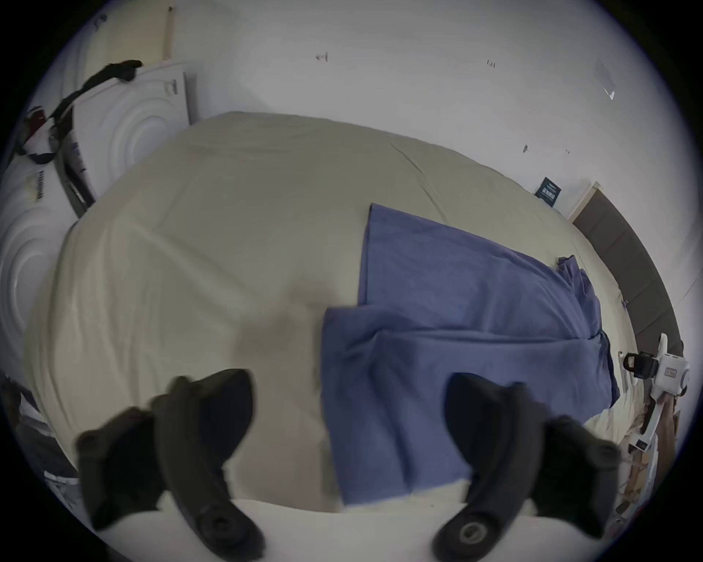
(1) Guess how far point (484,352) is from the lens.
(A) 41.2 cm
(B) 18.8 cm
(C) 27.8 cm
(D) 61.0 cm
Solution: (B) 18.8 cm
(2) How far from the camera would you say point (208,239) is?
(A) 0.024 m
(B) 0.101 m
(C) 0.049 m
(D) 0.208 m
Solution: (D) 0.208 m
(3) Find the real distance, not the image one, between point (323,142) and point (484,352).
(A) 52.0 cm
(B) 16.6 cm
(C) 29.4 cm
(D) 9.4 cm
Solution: (A) 52.0 cm
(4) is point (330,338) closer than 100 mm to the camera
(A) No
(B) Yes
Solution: (A) No
